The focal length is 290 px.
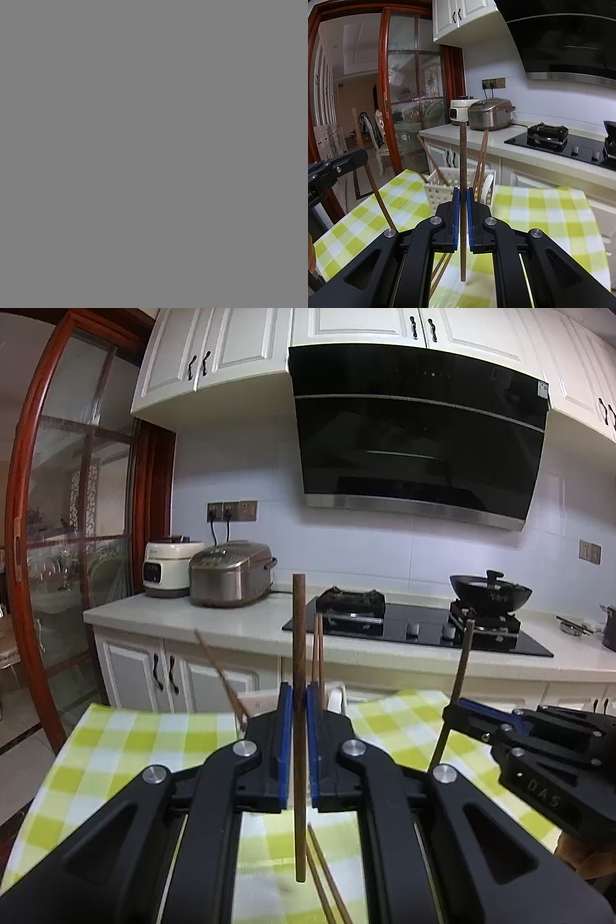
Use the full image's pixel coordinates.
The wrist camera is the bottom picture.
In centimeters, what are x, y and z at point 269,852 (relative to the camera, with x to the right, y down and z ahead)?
(-4.3, 27.4, 25.5)

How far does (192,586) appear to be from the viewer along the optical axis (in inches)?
37.54

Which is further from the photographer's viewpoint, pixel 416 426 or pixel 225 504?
pixel 225 504

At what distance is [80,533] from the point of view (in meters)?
0.919

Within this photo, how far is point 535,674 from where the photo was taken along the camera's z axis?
561 mm

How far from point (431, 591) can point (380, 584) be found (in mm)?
218

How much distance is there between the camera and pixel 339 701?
0.370 m

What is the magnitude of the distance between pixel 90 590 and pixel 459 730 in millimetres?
1383

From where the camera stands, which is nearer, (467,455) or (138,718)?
(138,718)

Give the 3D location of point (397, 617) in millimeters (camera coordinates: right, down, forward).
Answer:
(288, 5, 915)

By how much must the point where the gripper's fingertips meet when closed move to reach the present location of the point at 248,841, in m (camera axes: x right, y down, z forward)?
(-0.065, 0.233, 0.137)

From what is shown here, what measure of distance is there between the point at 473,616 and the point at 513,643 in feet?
0.508

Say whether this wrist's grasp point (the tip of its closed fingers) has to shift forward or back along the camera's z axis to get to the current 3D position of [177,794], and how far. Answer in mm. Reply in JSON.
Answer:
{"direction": "back", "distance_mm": 70}

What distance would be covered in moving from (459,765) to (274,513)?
3.736 ft

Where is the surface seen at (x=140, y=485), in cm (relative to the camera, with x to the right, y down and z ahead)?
(-81.9, -65.0, 117.1)

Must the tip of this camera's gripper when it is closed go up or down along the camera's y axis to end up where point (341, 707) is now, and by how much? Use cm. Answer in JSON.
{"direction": "down", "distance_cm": 8.4}

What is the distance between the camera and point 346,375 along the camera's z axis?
2.283ft

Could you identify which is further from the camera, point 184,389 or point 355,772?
point 184,389

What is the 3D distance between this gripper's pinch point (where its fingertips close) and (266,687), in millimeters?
659

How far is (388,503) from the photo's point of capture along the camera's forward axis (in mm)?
1019

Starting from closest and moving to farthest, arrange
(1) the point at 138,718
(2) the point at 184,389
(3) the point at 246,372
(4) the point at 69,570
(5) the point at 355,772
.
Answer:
(5) the point at 355,772
(1) the point at 138,718
(3) the point at 246,372
(2) the point at 184,389
(4) the point at 69,570

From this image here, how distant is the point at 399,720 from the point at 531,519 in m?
1.117

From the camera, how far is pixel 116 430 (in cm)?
94.4

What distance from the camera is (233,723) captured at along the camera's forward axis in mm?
510

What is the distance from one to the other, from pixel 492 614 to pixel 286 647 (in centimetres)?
63.4

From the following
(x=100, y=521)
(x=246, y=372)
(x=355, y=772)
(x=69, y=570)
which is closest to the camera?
(x=355, y=772)

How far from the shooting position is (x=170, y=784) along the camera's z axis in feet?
0.196
